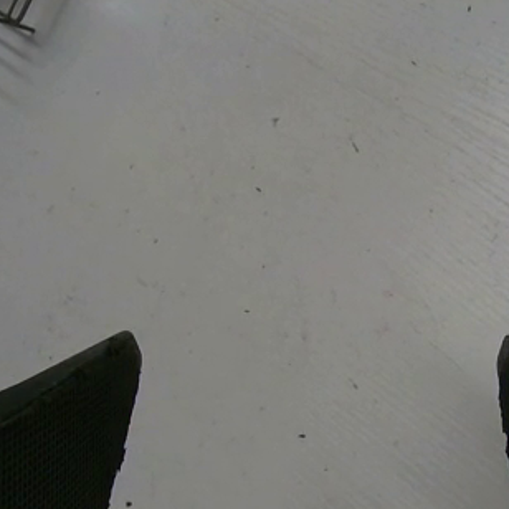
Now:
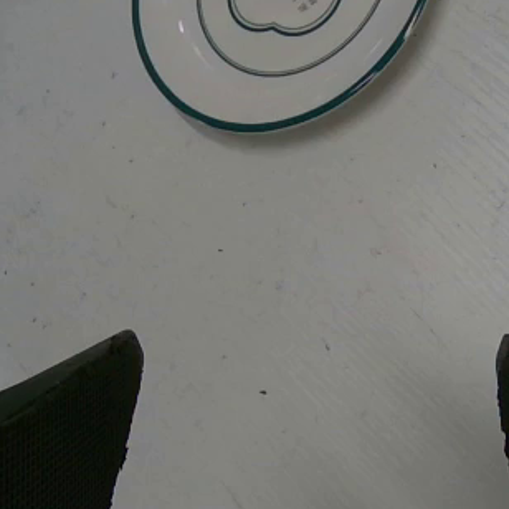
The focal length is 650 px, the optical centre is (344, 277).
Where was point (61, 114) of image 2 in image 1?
[88, 208]
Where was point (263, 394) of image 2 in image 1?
[302, 437]
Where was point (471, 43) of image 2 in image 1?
[448, 99]
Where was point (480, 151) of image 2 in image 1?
[469, 192]
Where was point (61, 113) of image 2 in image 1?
[88, 206]
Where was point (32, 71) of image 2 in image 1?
[57, 173]
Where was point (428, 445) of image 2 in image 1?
[460, 463]
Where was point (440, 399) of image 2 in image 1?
[464, 419]
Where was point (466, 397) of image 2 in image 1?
[488, 414]
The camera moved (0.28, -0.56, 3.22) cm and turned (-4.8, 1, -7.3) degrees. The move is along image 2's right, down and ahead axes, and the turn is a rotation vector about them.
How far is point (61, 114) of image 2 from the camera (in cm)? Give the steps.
Match in image 1: (88, 208)
Lens distortion: small
Without the rotation = (88, 208) rotated by (4.8, -1, 7.3) degrees = (86, 118)
Parallax in x = 86 - 61 = 25 px
Pixels from centre = 86 - 344 = -258 px
Depth = (focal length · move right - pixels from centre · move ahead) / parallax = (650 · 0.28 - (-258) · 3.22) / 25 = (182 - (-830.76)) / 25 = 1012.76 / 25 = 40.5 cm
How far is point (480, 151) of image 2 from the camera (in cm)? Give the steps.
Match in image 1: (469, 192)
Lens distortion: small
Without the rotation = (469, 192) rotated by (4.8, -1, 7.3) degrees = (472, 153)
Parallax in x = 472 - 480 = -8 px, too small to triangulate
Depth ≈ 30.0 cm
